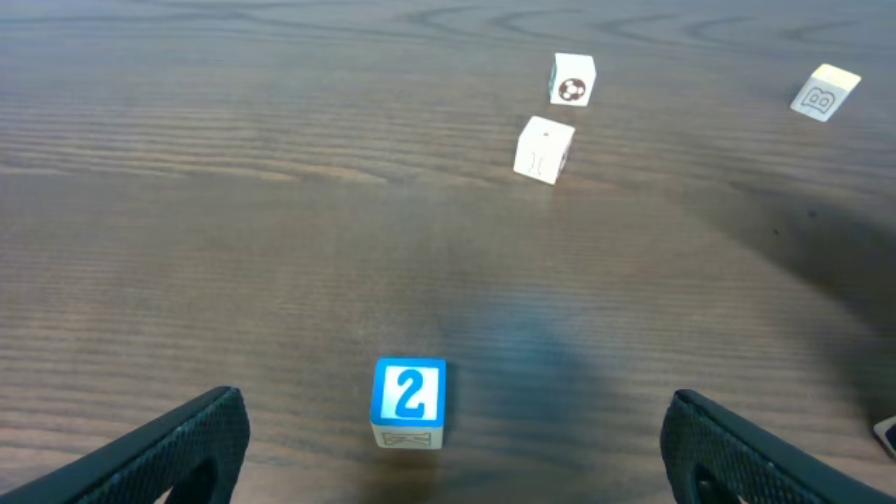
1. How far is the cube at (574, 72) in front of your fingers, counting only the direction they point? [millimetres]
Roughly 310 mm.
2. My fingers vs the block at (409, 377): how far apart, left to right? [millimetres]
17 mm to the left.
3. Distance and direction, both horizontal and vertical, from the gripper's aim to the cube at (574, 72)? [millimetres]
97 mm to the right and 43 mm up.
4. how far ahead of the gripper tips is the block at (409, 377) along its axis
[millimetres]
Roughly 77 mm.
